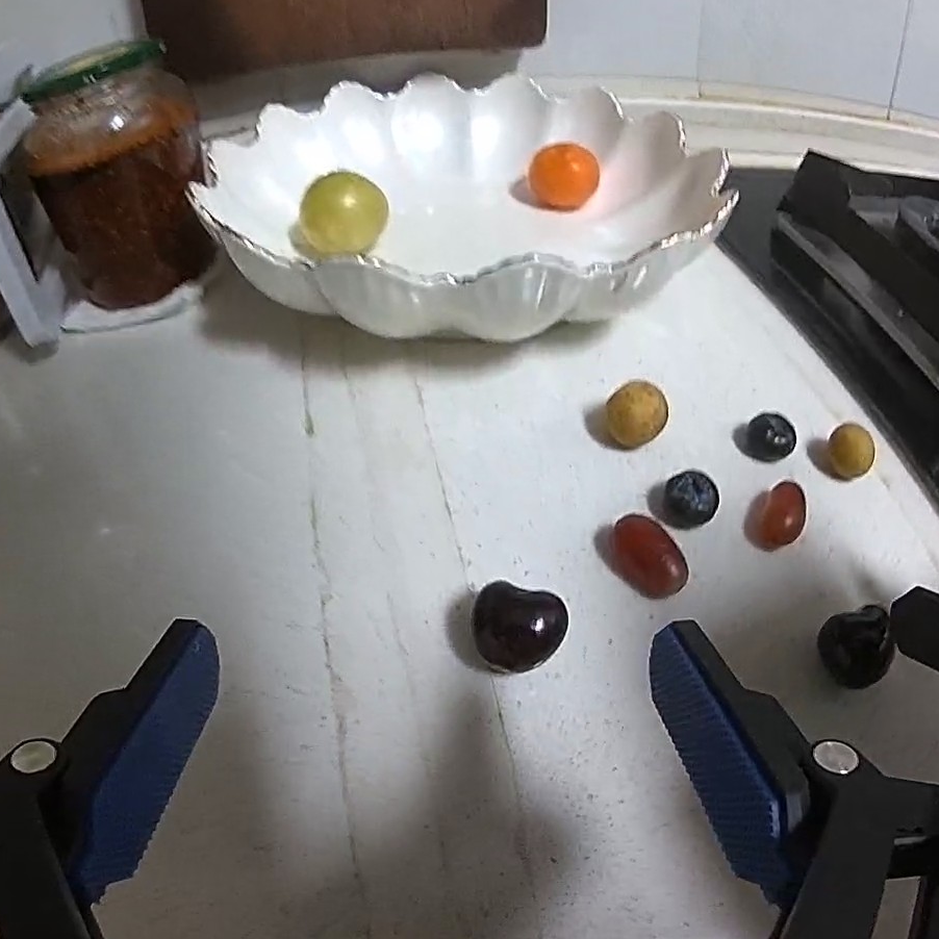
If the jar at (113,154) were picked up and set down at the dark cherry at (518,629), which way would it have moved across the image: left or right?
right
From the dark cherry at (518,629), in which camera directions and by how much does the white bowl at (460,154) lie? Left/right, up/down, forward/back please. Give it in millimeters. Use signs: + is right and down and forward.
(-5, -261, 235)
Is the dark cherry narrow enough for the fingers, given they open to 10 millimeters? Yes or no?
no
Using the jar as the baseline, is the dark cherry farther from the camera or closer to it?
closer
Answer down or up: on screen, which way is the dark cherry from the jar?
down
